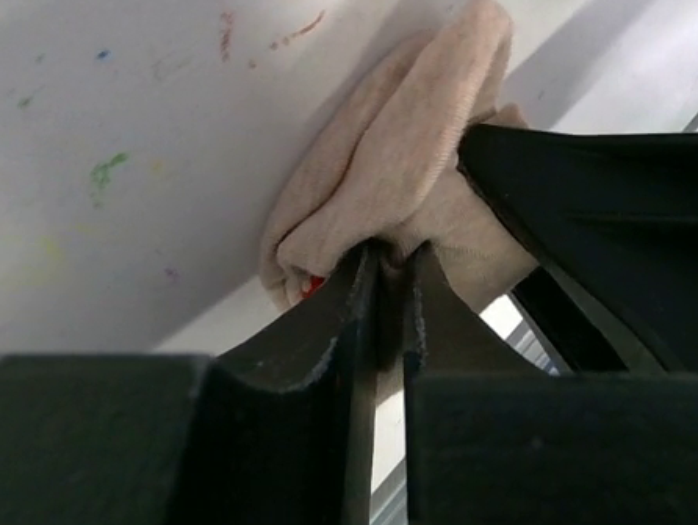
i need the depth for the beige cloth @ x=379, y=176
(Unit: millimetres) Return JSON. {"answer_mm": 135}
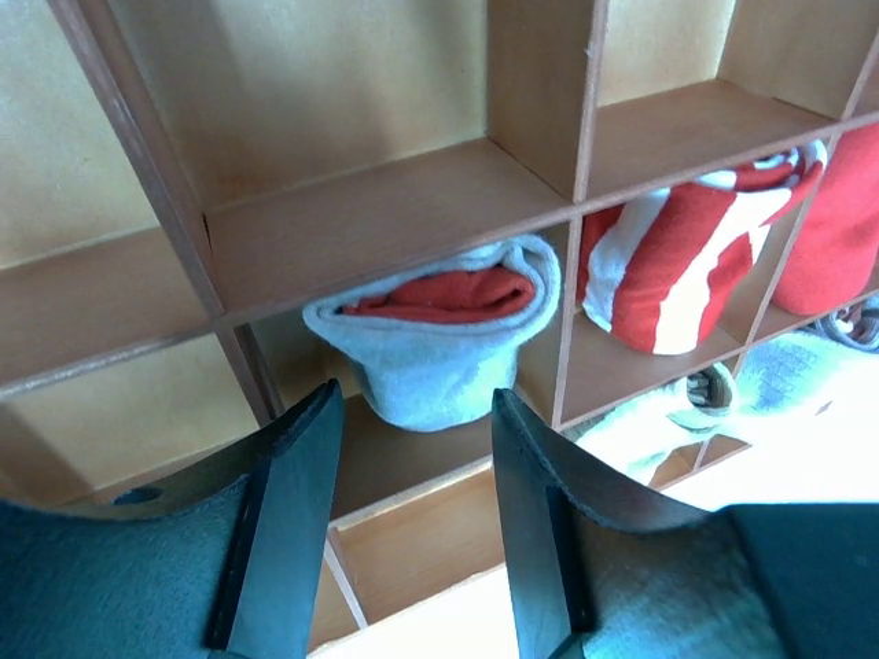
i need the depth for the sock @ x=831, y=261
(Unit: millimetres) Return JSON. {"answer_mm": 187}
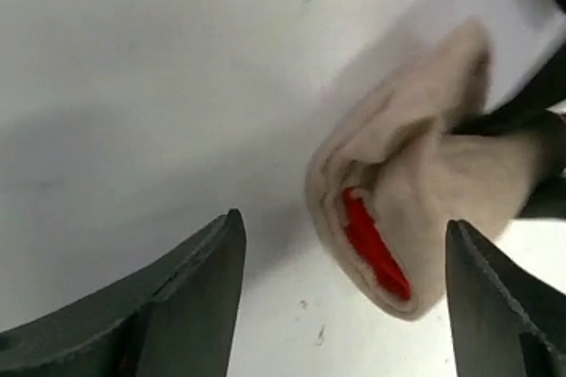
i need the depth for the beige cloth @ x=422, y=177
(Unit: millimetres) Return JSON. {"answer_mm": 173}
